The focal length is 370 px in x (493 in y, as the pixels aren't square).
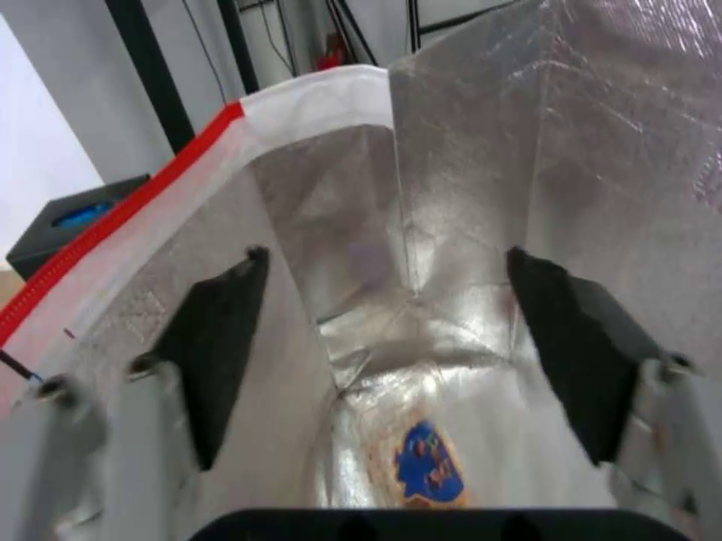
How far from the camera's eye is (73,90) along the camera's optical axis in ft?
2.03

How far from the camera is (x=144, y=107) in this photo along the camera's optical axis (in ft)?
2.58

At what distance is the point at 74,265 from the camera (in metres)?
0.16

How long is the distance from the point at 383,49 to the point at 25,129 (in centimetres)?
249.7

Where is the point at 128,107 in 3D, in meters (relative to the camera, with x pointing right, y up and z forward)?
(-0.481, 0.252, 0.740)

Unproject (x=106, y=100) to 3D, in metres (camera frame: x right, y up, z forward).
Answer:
(-0.489, 0.244, 0.687)

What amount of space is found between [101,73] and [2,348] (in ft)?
2.31

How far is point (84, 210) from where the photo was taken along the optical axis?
633 mm

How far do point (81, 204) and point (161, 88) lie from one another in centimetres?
21.5

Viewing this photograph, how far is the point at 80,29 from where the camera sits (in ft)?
2.10

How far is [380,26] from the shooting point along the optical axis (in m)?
2.65

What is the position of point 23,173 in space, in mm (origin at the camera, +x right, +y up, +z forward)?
(-596, 129, 634)

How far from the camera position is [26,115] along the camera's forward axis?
0.58 m

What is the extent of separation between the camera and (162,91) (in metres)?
0.70

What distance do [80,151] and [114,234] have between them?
1.977 ft

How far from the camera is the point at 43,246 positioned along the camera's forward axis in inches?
23.17
